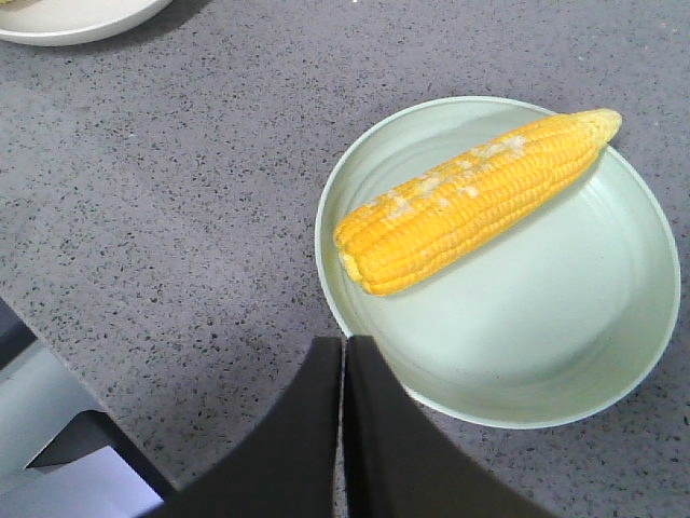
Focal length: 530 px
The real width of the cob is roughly 4.7 cm.
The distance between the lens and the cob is 27.0 cm.
